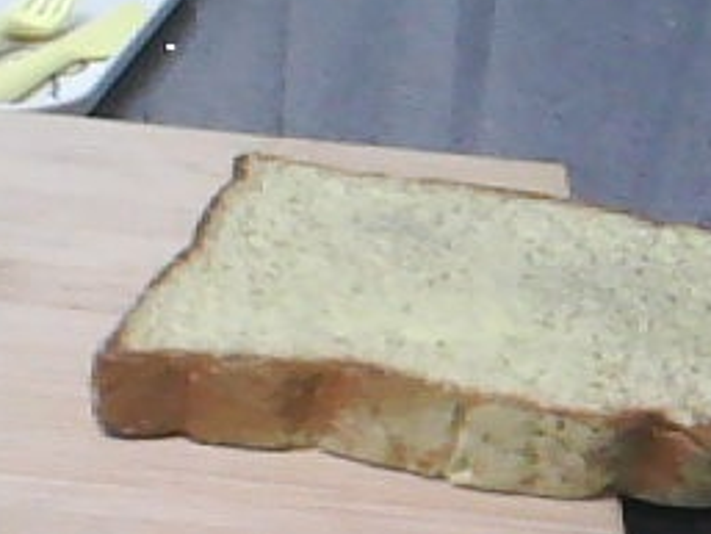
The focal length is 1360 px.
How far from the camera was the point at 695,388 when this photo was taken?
0.849 feet

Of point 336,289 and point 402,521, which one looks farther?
point 336,289

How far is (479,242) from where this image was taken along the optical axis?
317 millimetres

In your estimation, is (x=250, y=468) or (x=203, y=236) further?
(x=203, y=236)

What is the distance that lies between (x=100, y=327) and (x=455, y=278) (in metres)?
0.08

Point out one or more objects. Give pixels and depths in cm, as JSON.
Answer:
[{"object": "bread", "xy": [482, 322], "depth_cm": 27.8}]

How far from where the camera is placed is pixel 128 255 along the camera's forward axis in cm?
33.8

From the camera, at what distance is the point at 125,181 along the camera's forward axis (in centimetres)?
38.1

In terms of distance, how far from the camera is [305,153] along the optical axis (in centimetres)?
41.4

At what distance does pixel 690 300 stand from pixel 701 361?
0.03 m

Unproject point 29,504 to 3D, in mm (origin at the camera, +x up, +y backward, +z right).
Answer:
(-42, -237, -57)

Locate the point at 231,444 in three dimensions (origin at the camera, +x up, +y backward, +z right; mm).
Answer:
(-34, -259, -24)

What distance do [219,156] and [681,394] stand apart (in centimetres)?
18.9

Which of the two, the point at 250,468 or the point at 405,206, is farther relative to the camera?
the point at 405,206

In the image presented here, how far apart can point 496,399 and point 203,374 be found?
55mm

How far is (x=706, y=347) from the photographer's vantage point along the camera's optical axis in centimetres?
27.7

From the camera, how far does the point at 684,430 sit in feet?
0.81

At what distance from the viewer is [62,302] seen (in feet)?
1.02
